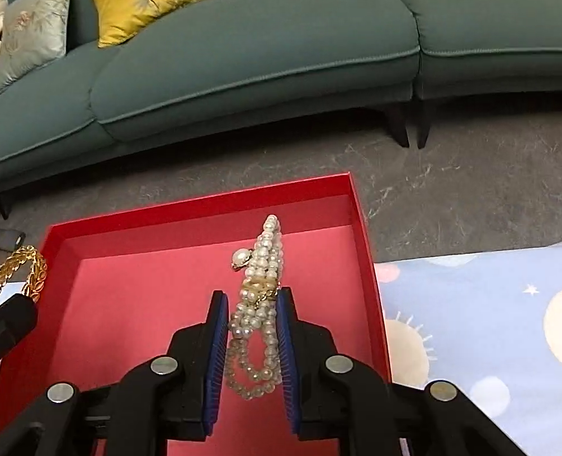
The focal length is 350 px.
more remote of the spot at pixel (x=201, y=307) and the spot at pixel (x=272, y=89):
The spot at pixel (x=272, y=89).
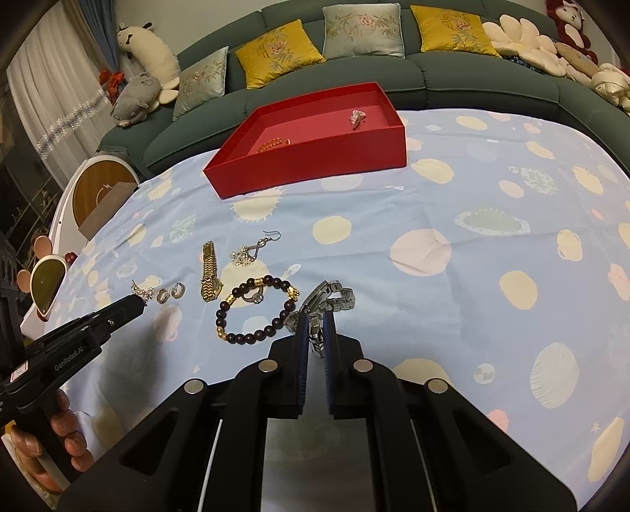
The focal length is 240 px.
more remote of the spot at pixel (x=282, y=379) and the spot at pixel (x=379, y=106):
The spot at pixel (x=379, y=106).
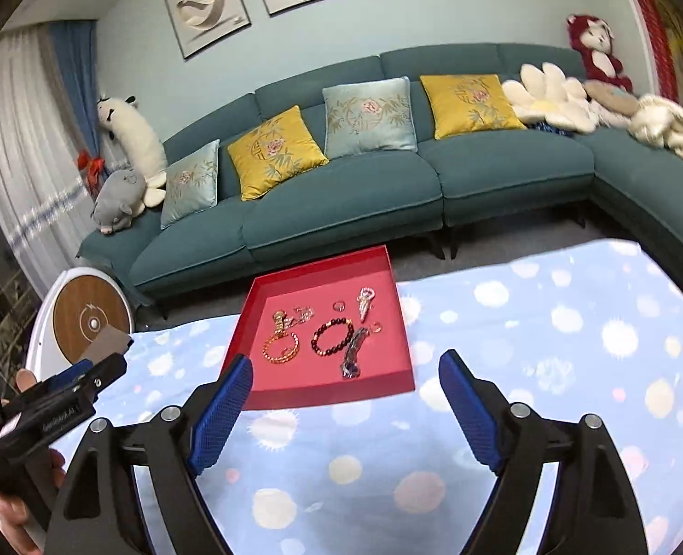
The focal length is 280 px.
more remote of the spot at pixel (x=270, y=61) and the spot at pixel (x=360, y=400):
The spot at pixel (x=270, y=61).
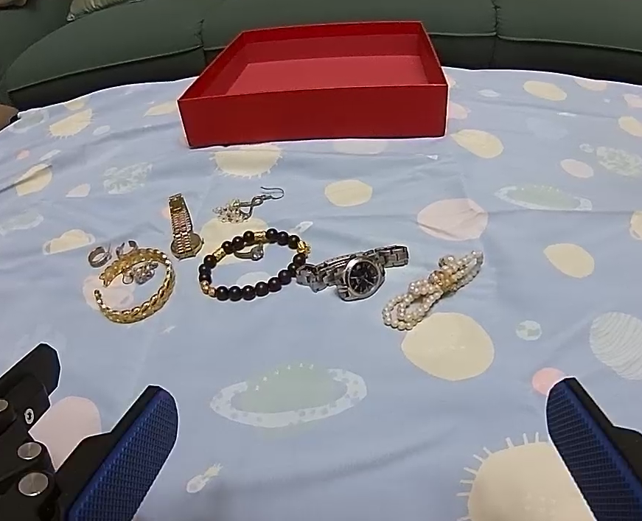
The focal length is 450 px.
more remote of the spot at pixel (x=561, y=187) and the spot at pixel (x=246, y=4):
The spot at pixel (x=246, y=4).
